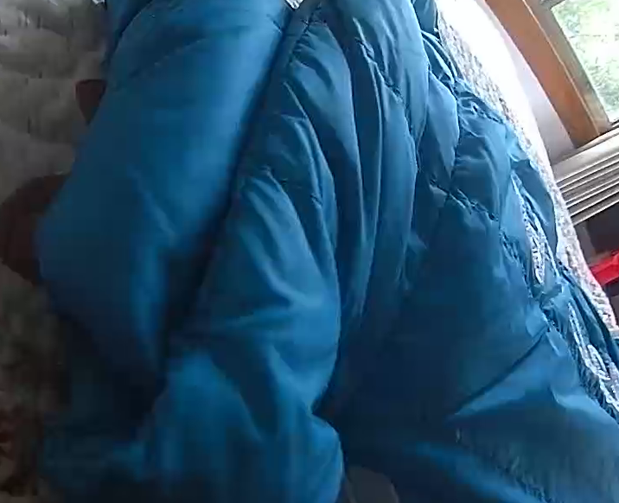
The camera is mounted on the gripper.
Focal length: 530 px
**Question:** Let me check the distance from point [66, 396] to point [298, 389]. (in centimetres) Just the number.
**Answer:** 4.7

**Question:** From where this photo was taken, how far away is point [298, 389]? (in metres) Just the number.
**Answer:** 0.081

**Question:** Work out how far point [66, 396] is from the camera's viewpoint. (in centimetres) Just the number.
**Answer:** 9.3

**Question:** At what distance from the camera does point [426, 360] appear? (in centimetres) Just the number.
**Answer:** 12.7

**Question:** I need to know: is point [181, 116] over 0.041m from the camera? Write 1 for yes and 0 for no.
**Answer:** 1

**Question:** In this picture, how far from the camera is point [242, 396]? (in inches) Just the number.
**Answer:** 3.0

